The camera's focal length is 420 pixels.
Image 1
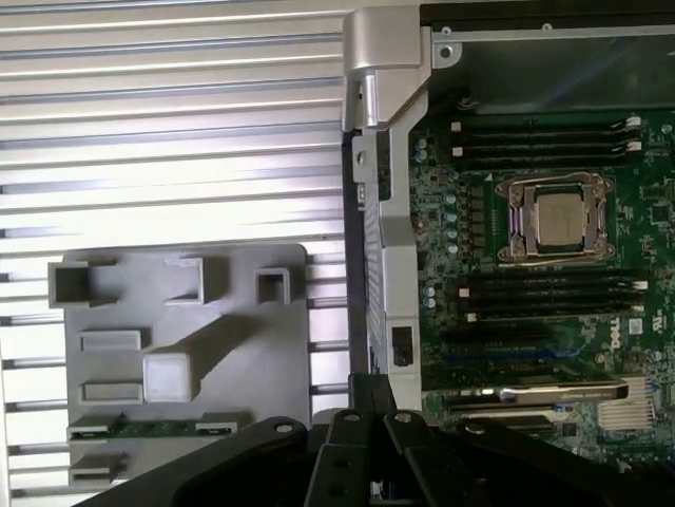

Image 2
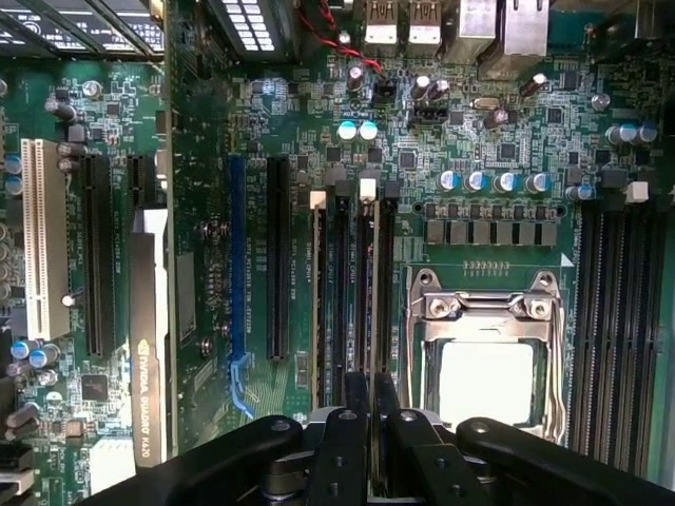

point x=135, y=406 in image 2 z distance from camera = 12.3 centimeters
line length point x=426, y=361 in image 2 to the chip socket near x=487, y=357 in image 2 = 2.7 centimeters
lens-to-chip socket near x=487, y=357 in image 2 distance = 18.8 centimeters
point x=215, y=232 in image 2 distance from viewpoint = 15.6 centimeters
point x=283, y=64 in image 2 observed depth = 18.4 centimeters
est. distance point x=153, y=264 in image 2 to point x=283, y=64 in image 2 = 11.2 centimeters
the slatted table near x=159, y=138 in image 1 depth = 37.6 centimeters
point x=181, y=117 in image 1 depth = 37.6 centimeters
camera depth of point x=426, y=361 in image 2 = 19.0 centimeters
